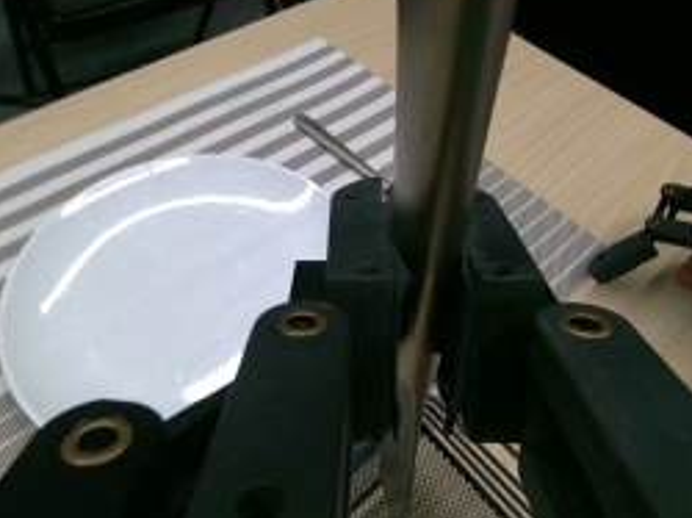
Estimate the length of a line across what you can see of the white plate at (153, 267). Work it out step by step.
True size ≈ 18.5 cm
Edge pixels: (46, 419), (244, 159)
Apparent size = sqrt((244 - 46)^2 + (419 - 159)^2) = 327 px
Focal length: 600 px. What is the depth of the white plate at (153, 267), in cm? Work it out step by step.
Distance = focal length * true size / apparent size = 600 * 18.5 / 327 = 33.9 cm
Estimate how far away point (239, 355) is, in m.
0.32
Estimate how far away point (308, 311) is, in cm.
7.4
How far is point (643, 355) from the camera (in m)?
0.07
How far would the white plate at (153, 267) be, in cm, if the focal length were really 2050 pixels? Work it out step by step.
Distance = focal length * true size / apparent size = 2050 * 18.5 / 327 = 116.0 cm
